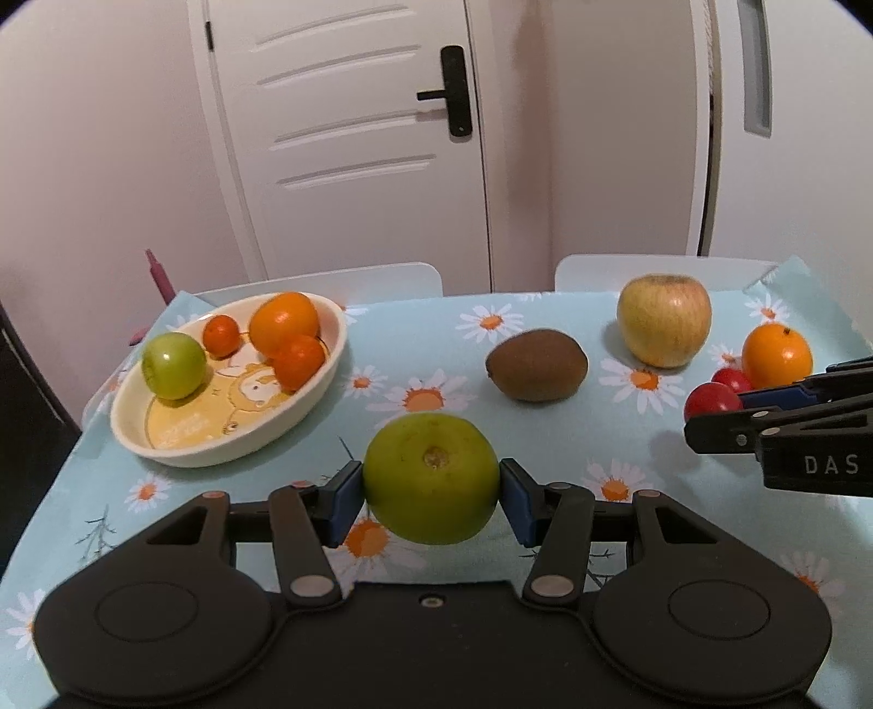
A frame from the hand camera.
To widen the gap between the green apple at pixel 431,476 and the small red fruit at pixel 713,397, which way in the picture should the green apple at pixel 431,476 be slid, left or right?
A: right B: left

B: left

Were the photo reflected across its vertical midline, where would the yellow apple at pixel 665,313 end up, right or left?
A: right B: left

B: left

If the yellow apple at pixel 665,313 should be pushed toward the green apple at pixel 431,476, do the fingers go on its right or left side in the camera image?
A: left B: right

B: right

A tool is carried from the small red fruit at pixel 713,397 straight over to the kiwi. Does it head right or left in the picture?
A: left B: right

A: left

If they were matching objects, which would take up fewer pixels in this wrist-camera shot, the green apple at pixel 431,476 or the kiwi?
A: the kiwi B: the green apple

A: the kiwi

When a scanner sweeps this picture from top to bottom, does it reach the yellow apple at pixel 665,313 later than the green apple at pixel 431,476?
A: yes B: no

B: no

